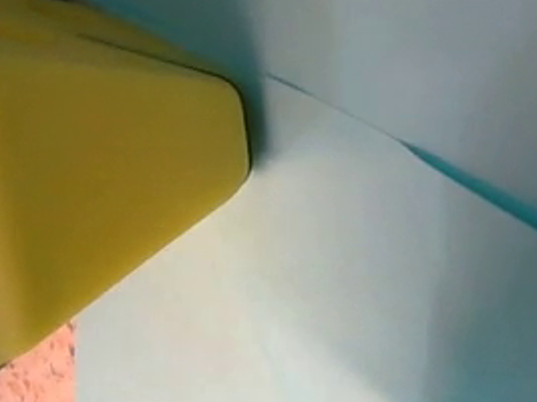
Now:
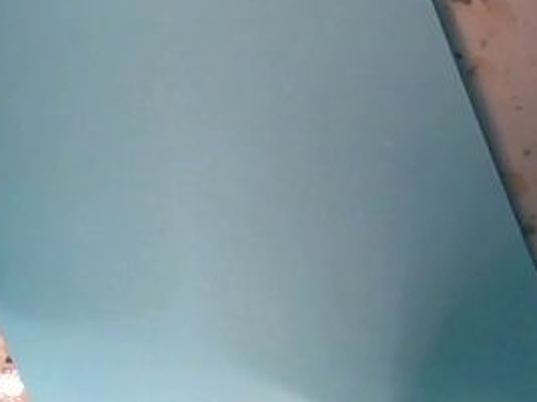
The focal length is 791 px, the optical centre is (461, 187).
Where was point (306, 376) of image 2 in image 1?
[400, 4]
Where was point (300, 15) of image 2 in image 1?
out of view
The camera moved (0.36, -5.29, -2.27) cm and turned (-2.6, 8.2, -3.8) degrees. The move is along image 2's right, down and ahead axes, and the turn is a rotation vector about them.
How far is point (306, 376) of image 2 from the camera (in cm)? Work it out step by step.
Same point in image 1: (400, 4)
Lens distortion: small
Corrected for the turn = (400, 4) rotated by (2.6, -8.2, 3.8) degrees = (297, -46)
Disparity in y = -46 - 376 = -422 px
Pixels from centre = -46 - 187 = -233 px
Depth = (focal length * move down - pixels from centre * move ahead) / disparity = (791 * (-5.29) - (-233) * (-2.27)) / (-422) = (-4184.39 - 528.91) / (-422) = -4713.3 / (-422) = 11.2 cm
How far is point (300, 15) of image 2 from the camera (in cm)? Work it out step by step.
Same point in image 1: out of view, so can't triangulate
Depth: about 9.4 cm
